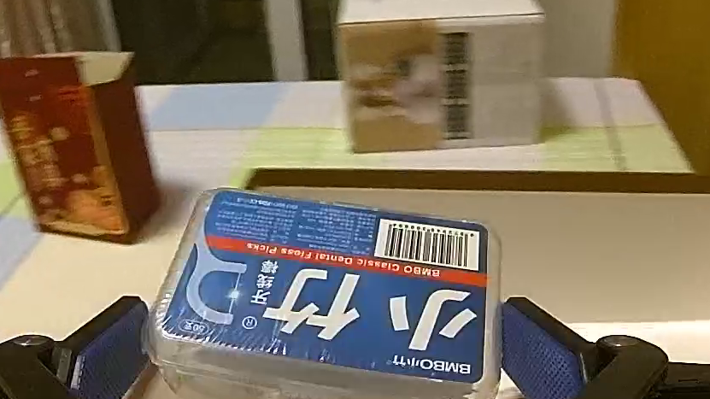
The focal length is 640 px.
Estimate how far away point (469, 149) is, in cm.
60.3
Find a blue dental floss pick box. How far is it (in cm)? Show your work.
Location: (337, 316)
Edge pixels: (161, 291), (499, 339)
Size in the image = √((499 - 161)² + (339 - 291)²) = 341 px
Real size ≈ 7.2 cm
Depth = focal length · real size / size in the image = 640 · 7.2 / 341 = 13.5 cm
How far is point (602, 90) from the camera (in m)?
0.680
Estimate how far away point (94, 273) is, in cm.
49.5
